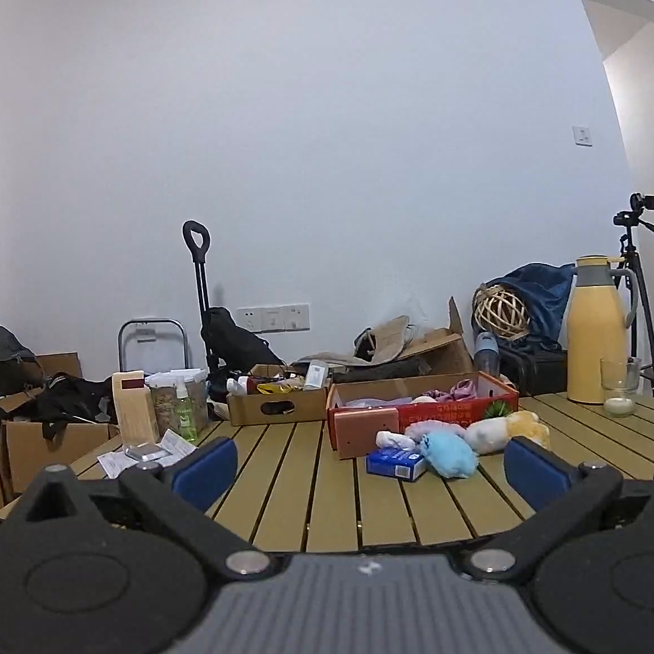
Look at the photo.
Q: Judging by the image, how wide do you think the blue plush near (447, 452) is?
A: Somewhere near 3.3 inches.
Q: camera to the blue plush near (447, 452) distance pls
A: I'd say 21.1 inches.
